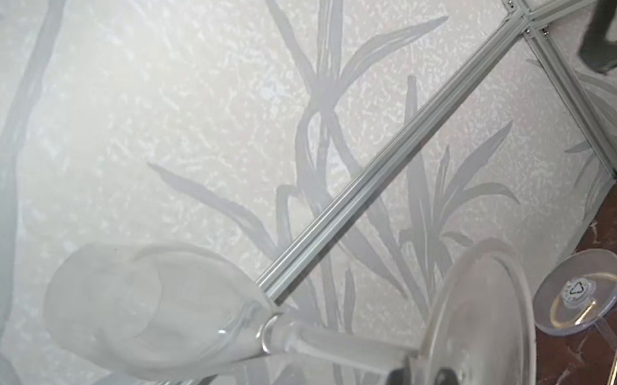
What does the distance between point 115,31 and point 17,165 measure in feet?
0.58

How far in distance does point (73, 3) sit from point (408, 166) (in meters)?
0.48

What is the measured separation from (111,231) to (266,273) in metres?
0.19

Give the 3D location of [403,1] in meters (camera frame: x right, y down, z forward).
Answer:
(0.161, -0.306, 0.718)

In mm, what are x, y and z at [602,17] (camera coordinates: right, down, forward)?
(137, -77, 175)

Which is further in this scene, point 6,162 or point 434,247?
point 434,247

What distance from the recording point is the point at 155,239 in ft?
2.06

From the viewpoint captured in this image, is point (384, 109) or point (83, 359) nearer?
point (83, 359)

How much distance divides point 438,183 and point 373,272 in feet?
0.58

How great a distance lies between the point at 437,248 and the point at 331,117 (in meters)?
0.28

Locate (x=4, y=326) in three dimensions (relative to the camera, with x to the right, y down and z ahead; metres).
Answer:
(-0.308, 0.127, 0.590)

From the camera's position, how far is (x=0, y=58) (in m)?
0.58

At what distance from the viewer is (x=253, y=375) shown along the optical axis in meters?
0.66

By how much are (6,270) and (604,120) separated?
0.97 metres

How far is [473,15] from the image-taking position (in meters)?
0.76

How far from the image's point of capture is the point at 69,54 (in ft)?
1.96

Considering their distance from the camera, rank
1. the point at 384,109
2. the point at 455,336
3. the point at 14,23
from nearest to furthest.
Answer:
the point at 455,336 < the point at 14,23 < the point at 384,109

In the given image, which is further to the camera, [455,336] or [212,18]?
[212,18]

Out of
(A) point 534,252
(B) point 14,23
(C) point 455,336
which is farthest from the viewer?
(A) point 534,252

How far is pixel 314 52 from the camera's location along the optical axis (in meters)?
0.68

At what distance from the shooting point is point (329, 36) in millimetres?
685

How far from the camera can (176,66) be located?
2.066ft

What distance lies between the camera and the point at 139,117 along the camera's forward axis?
0.62 m
